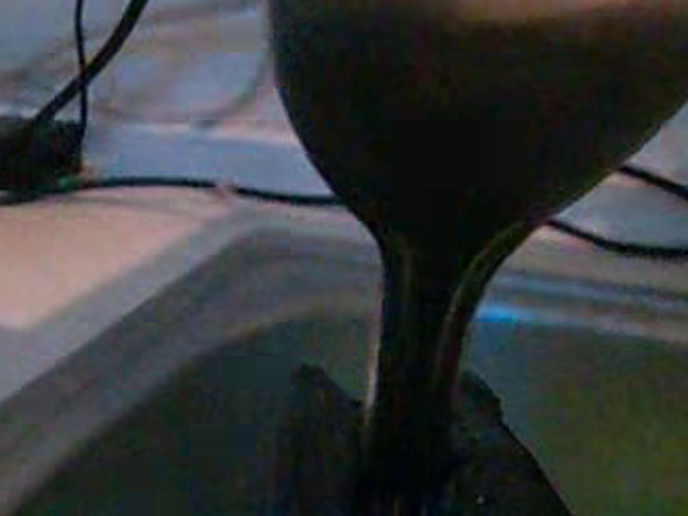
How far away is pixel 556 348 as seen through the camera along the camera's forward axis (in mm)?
362

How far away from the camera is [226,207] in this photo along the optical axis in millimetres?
471

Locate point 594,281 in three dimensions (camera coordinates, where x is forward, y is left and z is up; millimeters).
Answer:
(391, -115, -11)

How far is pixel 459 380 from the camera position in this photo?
83mm

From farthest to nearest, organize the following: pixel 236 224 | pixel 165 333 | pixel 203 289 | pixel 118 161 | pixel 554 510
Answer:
pixel 118 161
pixel 236 224
pixel 203 289
pixel 165 333
pixel 554 510

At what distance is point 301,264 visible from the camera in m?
0.401

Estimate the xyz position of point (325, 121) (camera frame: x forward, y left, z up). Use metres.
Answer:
(0.084, 0.002, 0.013)

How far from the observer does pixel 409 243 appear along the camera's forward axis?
3.27 inches

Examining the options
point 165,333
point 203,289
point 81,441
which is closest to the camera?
point 81,441

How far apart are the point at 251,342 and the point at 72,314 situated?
75 millimetres

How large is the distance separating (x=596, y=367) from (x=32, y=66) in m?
0.364

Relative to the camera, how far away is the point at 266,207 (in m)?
0.472

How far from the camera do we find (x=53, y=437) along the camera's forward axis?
0.860 ft

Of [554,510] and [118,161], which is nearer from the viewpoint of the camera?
[554,510]

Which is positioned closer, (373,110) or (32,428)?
(373,110)

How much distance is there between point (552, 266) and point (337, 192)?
13.12 inches

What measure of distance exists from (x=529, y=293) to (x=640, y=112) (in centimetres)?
30.1

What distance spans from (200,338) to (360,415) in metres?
0.254

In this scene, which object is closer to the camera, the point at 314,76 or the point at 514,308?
the point at 314,76

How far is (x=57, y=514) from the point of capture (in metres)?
0.248

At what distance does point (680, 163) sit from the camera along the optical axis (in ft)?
1.342

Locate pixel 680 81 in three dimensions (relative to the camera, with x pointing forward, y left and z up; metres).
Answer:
(0.083, -0.032, 0.017)
